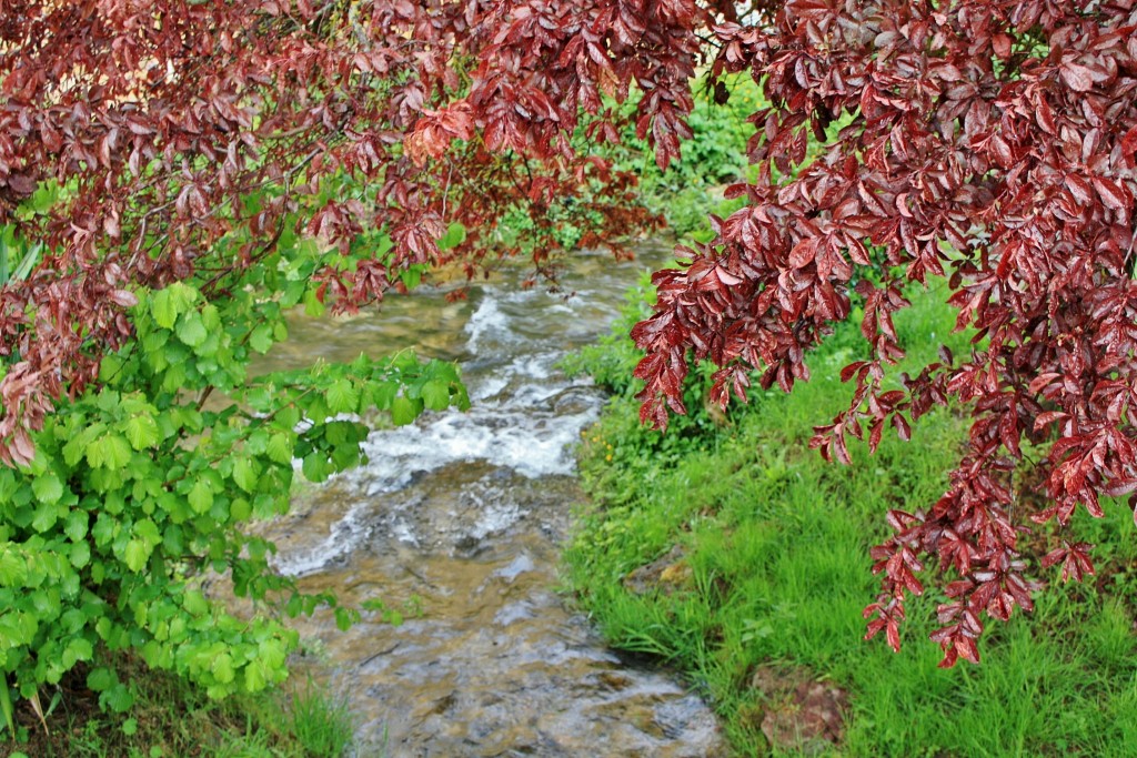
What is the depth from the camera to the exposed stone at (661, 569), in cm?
502.0
